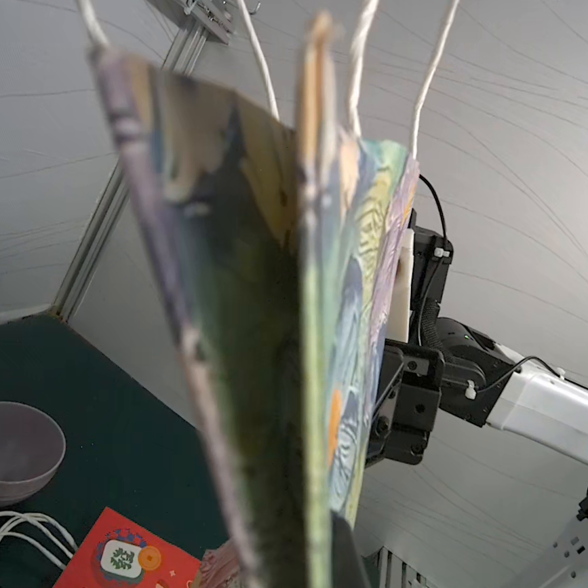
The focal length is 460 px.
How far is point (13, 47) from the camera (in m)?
0.532
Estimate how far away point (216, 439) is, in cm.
6.3
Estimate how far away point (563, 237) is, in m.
0.700
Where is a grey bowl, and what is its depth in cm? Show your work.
Position in the image: (2, 448)
Opposite edges: (3, 401), (3, 506)
Apparent span = 506 - 401 = 105 px
Real span ~ 11.4 cm
Depth = focal length * real span / apparent span = 460 * 11.4 / 105 = 49.9 cm
